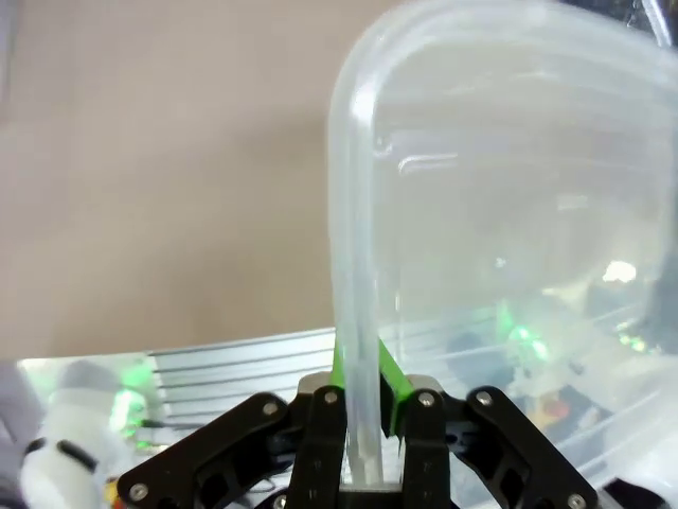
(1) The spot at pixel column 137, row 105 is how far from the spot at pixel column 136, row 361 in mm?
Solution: 385 mm
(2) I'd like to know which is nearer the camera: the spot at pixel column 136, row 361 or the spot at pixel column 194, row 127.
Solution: the spot at pixel column 194, row 127
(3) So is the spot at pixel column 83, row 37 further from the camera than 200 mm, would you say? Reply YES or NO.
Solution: YES
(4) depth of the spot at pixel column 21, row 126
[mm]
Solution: 275 mm
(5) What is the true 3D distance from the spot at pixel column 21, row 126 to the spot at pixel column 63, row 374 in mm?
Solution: 385 mm
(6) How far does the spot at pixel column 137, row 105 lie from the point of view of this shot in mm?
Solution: 306 mm
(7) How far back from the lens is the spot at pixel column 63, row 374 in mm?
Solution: 470 mm
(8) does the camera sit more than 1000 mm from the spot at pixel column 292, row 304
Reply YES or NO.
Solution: NO
